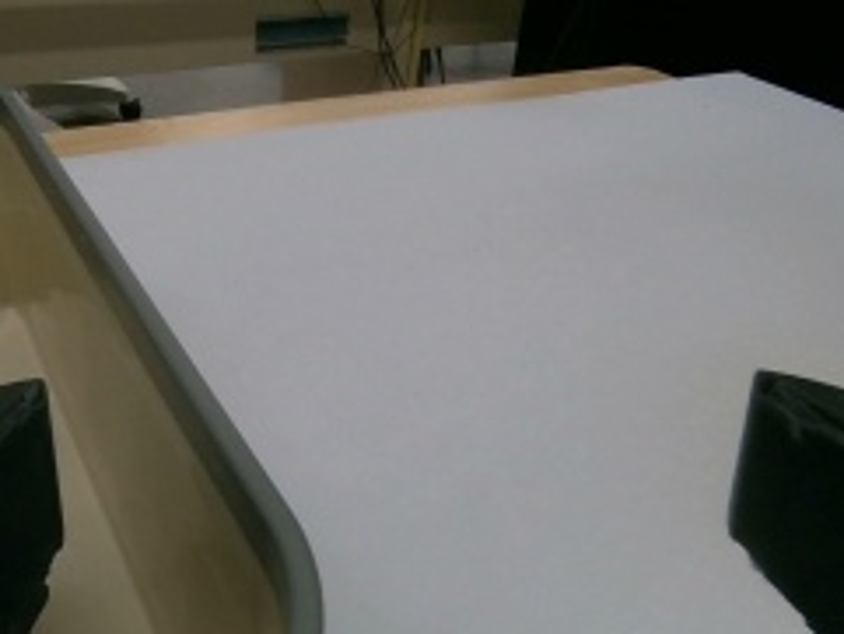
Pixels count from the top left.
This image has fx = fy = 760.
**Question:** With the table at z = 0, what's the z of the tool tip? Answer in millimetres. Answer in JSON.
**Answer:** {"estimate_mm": 104}

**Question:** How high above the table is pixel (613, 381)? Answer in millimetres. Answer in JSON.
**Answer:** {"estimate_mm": 0}

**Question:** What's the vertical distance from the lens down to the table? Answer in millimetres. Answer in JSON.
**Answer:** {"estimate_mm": 178}

